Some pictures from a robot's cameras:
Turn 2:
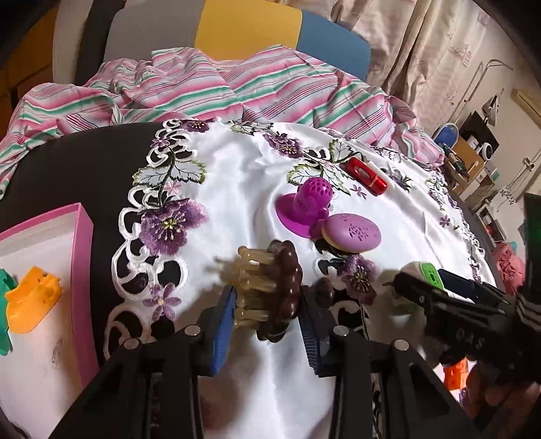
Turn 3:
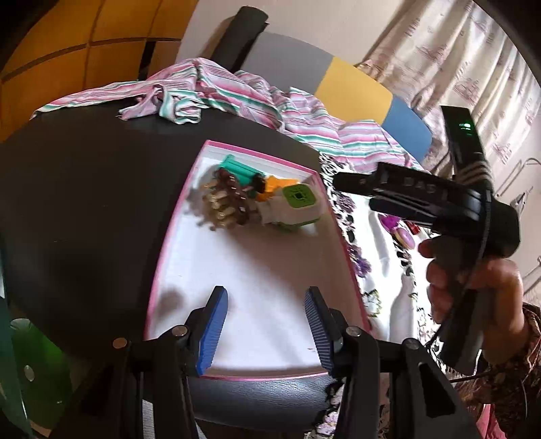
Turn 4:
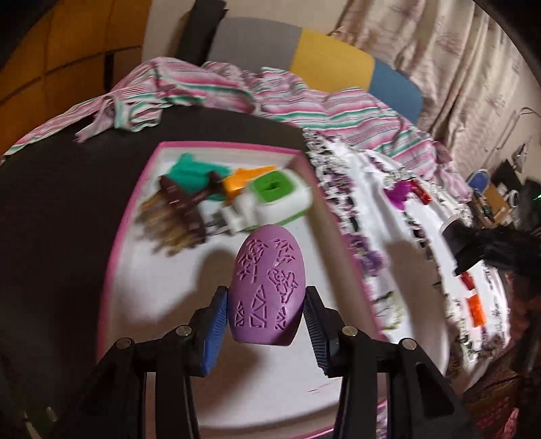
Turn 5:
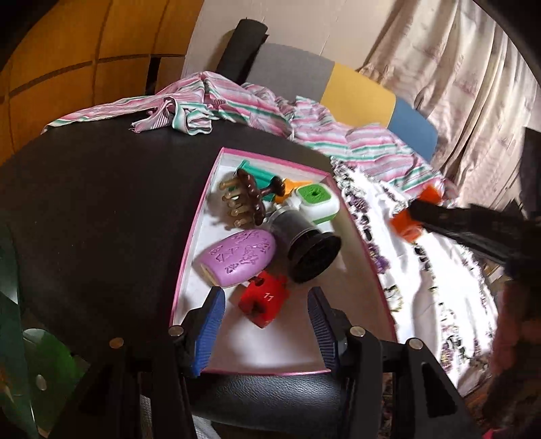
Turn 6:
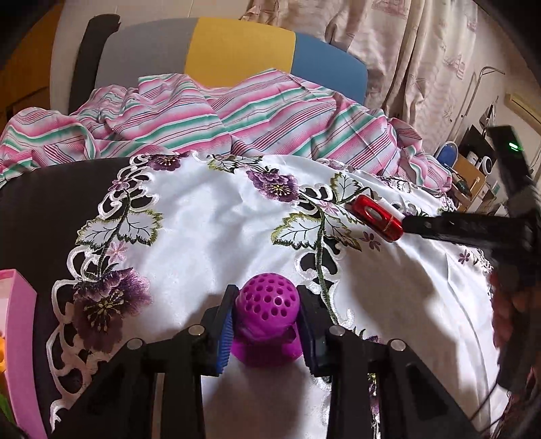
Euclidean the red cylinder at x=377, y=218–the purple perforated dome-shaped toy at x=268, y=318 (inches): 7.7
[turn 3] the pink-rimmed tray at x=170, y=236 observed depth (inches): 6.4
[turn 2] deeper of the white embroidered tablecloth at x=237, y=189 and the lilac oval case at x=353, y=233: white embroidered tablecloth
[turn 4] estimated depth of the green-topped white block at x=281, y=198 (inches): 6.7
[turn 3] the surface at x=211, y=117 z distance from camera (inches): 15.8
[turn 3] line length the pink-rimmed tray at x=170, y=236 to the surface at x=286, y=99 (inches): 29.0
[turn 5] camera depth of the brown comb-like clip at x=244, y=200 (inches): 7.8
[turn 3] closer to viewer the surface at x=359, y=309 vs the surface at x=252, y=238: surface at x=359, y=309
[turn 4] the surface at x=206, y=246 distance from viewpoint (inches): 6.9
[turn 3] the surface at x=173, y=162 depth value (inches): 10.3
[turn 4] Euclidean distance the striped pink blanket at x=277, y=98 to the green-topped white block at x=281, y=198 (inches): 21.3
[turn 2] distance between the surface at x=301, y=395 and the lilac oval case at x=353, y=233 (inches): 5.4
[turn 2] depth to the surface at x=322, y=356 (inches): 2.7
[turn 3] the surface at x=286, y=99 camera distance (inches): 26.0
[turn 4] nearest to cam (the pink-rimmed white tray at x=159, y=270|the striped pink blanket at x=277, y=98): pink-rimmed white tray
